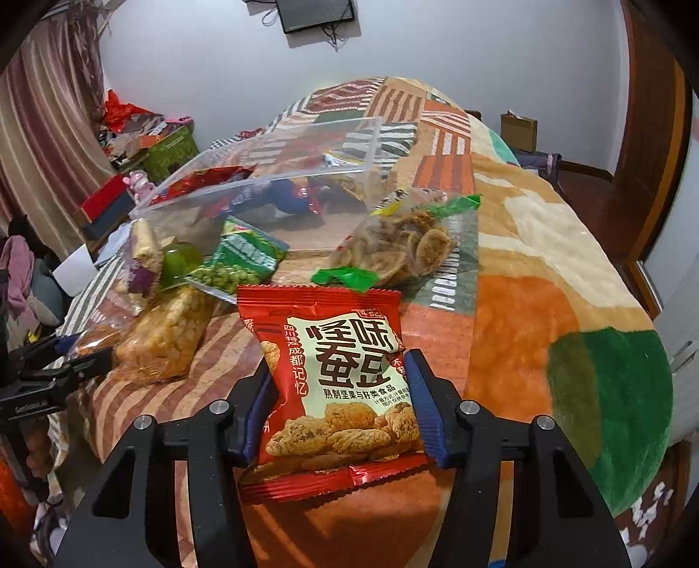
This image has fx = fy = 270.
Query: depth of the spot at pixel (439, 476)
Give it in centimeters.
Result: 8.8
Query: What is the depth value of the green jelly cup @ (179, 262) (centimeters)?
Result: 18.1
Query: Which is closest to the camera between the spot at pixel (458, 389) and the red snack bag @ (337, 380)?
Result: red snack bag @ (337, 380)
Query: From this vantage point, how far off is the green pea bag @ (240, 262) (centimeters)?
Result: 19.2
Query: Work out how far the green jelly cup @ (179, 262) is from the green pea bag @ (240, 262). Give it in centimeters.
Result: 5.1
Query: Say the depth of the spot at pixel (276, 300). Give it in centimeters.
Result: 11.3
Query: Measure how far the red snack bag @ (337, 380) and the spot at pixel (157, 390) are from each other. Give it in centimeters.
Result: 11.9
Query: Of the spot at pixel (426, 163) and the spot at pixel (377, 499), which one is farther from the camera?
Result: spot at pixel (426, 163)
